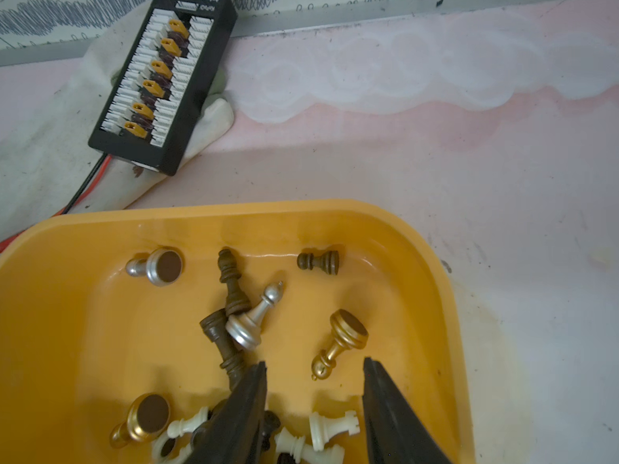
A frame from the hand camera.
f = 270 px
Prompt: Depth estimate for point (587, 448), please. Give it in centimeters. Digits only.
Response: 14.7

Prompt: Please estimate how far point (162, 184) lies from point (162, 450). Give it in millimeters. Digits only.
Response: 171

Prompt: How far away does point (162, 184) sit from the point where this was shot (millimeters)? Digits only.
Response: 216

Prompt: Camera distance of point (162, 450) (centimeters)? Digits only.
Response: 16.5

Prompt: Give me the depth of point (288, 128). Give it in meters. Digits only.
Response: 0.210

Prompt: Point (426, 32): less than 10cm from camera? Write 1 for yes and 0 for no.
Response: 0

